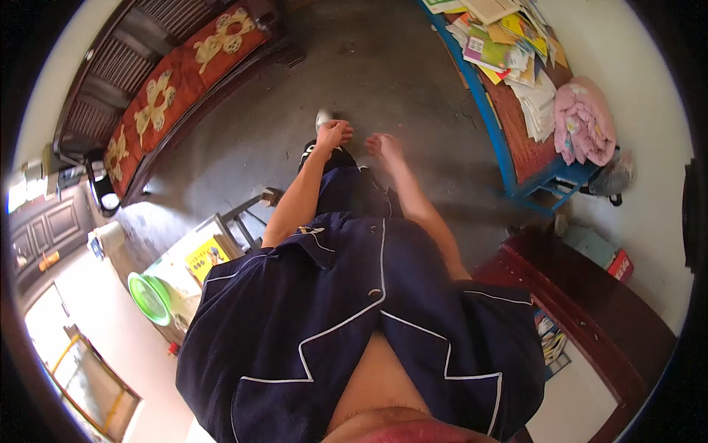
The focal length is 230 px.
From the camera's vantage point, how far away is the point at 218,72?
30.81 inches

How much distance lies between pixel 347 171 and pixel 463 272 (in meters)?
0.376

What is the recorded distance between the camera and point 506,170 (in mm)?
886

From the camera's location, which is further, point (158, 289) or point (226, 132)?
point (226, 132)

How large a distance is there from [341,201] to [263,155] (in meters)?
1.033

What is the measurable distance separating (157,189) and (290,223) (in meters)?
1.642

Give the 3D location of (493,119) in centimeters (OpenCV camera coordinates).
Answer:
(63.3, -44.5, 82.1)

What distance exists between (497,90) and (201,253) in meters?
1.483

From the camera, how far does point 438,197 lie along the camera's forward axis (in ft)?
4.556

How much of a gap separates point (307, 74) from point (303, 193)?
1.091m

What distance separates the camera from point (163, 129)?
864mm

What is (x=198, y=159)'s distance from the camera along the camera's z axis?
1186 millimetres

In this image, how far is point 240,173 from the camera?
1295mm

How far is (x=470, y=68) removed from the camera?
0.755m

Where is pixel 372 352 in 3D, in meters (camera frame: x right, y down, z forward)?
(0.017, 0.126, 0.185)

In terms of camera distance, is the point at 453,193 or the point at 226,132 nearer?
the point at 226,132

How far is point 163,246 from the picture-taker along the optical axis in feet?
4.542

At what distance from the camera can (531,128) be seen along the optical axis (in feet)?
2.522

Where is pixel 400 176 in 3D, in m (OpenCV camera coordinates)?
(0.100, -0.089, 0.487)

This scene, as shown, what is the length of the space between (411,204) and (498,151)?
76.3 centimetres
